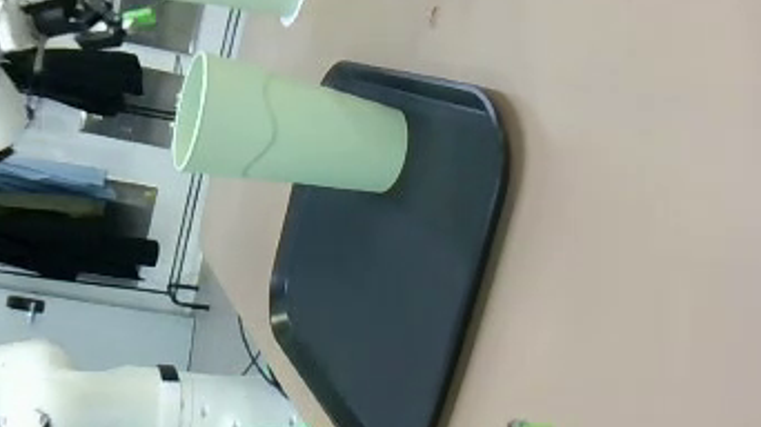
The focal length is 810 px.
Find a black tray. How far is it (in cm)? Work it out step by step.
Position in the image: (379, 272)
Opposite edges: (335, 423), (430, 78)
Size in the image = √((430 - 335)² + (423 - 78)²) = 358 px
Real size ≈ 26.5 cm
Distance from the camera = focal length × real size / size in the image = 810 × 26.5 / 358 = 60.0 cm
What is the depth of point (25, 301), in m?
4.256
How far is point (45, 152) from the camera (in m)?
4.195
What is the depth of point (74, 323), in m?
4.345
